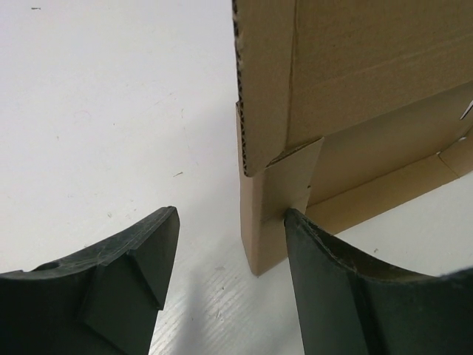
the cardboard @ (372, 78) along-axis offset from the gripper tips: 1.4 cm
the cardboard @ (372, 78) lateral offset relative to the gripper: Right by 5.3 cm
